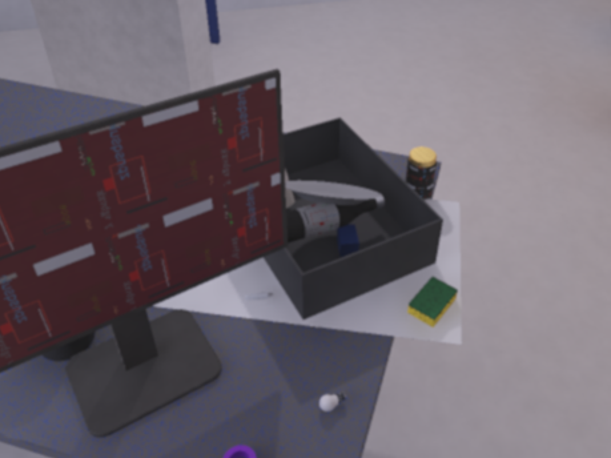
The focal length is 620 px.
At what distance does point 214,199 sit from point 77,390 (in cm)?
39.7

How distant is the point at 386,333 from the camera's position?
3.683 feet

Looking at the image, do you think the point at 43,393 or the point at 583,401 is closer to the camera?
the point at 43,393

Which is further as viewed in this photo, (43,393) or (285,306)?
(285,306)

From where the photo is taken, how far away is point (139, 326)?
102.3 cm

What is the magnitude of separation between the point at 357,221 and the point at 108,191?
629 mm

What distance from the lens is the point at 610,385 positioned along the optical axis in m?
1.82

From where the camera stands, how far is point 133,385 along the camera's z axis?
1.05 m

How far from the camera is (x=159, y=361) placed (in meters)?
1.08

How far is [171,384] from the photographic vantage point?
105.0 cm

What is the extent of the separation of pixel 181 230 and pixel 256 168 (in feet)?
0.47

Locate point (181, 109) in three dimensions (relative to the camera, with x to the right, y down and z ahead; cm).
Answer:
(-16.0, -15.5, 80.6)

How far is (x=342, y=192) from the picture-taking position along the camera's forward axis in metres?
1.27

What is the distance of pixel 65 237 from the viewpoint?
2.737ft

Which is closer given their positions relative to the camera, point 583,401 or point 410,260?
point 410,260

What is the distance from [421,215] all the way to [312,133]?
1.125 ft

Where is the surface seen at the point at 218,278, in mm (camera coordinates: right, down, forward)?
(-166, 95, 1227)

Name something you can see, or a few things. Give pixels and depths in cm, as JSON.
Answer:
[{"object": "jar", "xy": [421, 171], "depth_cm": 132.0}, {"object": "plate", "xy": [332, 192], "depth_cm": 127.3}, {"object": "block", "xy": [348, 240], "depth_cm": 123.9}, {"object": "sponge", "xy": [431, 301], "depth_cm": 113.8}]
